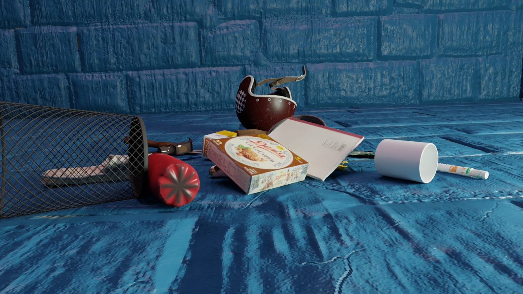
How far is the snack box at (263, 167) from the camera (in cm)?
73.4
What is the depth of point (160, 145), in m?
1.068
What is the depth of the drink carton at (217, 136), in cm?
101.4
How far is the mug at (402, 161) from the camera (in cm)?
72.7
